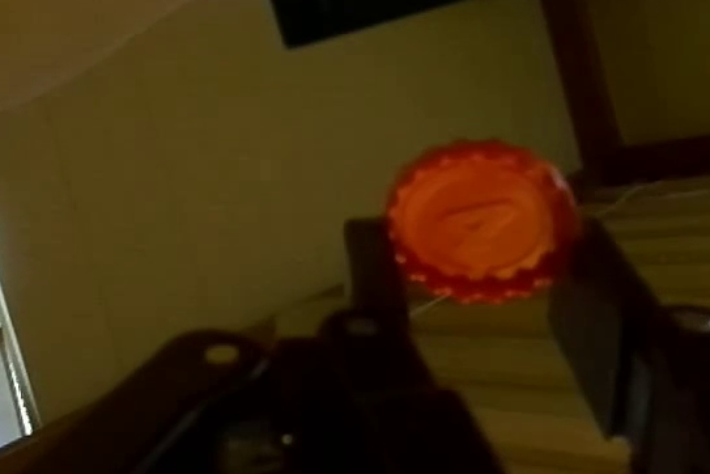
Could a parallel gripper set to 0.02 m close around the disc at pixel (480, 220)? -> No.
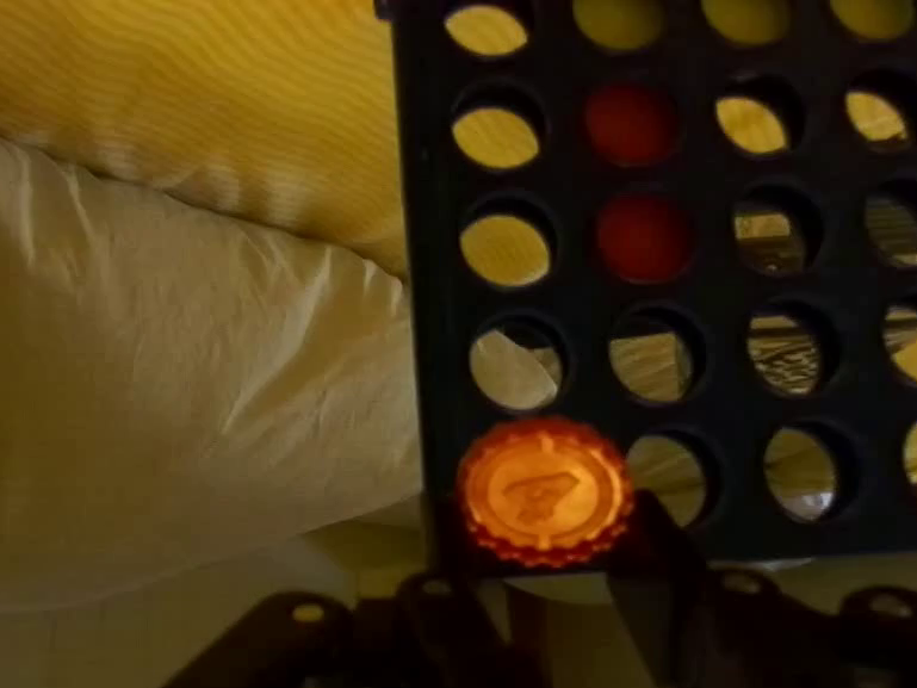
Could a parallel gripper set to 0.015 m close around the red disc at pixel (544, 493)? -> No.
